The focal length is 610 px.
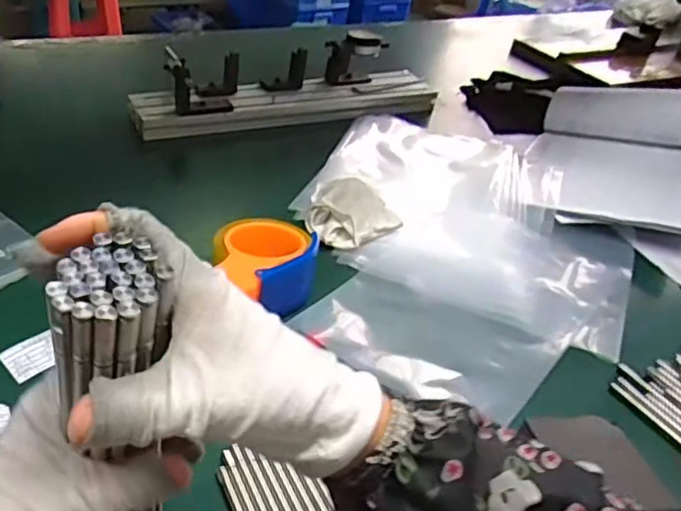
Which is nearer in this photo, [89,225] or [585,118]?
[89,225]

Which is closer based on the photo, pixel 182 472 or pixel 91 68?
pixel 182 472

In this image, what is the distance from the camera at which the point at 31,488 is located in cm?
22.6

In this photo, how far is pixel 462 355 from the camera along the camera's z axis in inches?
23.22

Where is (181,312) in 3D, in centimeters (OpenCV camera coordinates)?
(-6.1, 2.2, 22.4)

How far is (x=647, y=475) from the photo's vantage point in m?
0.472

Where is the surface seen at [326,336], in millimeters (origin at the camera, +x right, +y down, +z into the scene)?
(-17, 76, 571)

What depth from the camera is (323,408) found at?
0.230m

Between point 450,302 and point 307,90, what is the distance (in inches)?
18.72

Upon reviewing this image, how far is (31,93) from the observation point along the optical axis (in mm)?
854

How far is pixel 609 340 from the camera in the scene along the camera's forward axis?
63.6 cm

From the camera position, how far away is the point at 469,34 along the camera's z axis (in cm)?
138.9

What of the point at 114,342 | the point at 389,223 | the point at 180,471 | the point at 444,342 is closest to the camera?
the point at 114,342

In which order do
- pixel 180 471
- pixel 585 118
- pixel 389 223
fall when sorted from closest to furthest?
pixel 180 471
pixel 389 223
pixel 585 118

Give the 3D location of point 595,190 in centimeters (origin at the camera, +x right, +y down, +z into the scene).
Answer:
(29.5, -7.5, 83.5)

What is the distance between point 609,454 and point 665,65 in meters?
1.063

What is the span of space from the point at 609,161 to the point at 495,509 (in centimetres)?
74.8

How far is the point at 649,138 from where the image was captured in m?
0.931

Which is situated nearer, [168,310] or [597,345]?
[168,310]

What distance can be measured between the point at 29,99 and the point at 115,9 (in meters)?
1.991

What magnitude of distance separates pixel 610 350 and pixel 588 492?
1.300 feet

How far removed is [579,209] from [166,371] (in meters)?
0.684

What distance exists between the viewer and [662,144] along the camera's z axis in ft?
3.031
